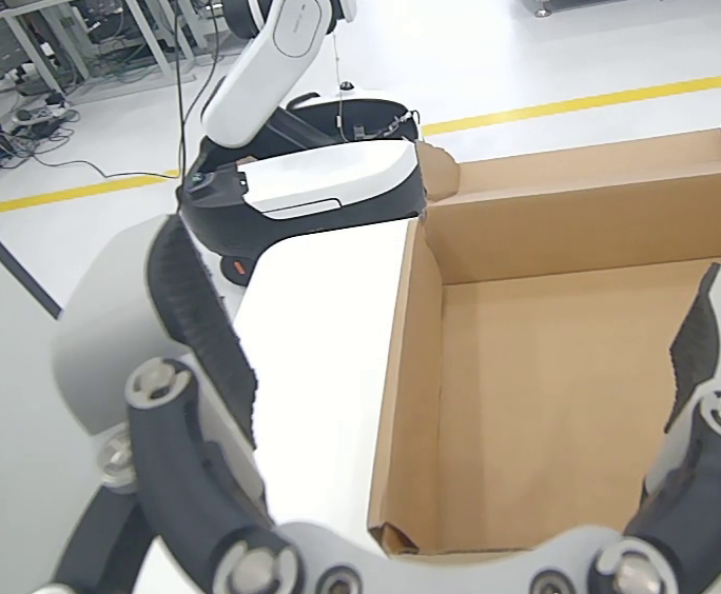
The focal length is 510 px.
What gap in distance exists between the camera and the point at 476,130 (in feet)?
6.509

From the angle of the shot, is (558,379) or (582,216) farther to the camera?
(582,216)

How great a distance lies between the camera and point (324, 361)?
38.2cm

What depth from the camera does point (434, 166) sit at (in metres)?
0.431

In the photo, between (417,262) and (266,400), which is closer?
(417,262)

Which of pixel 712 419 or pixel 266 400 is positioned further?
pixel 266 400

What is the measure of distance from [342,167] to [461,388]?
109.9cm

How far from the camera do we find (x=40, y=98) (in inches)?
141.98

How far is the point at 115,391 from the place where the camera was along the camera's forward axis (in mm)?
89

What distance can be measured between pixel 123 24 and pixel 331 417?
4427mm

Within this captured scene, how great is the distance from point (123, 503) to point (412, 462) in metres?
0.182

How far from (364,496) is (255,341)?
0.159m

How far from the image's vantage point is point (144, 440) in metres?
0.082

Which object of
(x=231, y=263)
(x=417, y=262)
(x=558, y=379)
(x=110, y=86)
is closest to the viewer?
(x=558, y=379)

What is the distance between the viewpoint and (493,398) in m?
0.308

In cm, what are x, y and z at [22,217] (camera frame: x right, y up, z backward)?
(-154.6, 36.9, -249.2)

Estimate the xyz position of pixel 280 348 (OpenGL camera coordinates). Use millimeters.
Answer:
(-59, -38, -402)

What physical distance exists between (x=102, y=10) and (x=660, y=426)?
4621 millimetres

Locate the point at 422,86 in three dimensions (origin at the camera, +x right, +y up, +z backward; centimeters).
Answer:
(29.4, 103.1, -237.6)

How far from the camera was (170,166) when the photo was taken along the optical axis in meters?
2.448

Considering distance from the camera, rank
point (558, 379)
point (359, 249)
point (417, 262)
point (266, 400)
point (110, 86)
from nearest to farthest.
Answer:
point (558, 379) → point (417, 262) → point (266, 400) → point (359, 249) → point (110, 86)

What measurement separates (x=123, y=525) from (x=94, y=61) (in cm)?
467.6

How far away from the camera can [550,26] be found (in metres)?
2.471
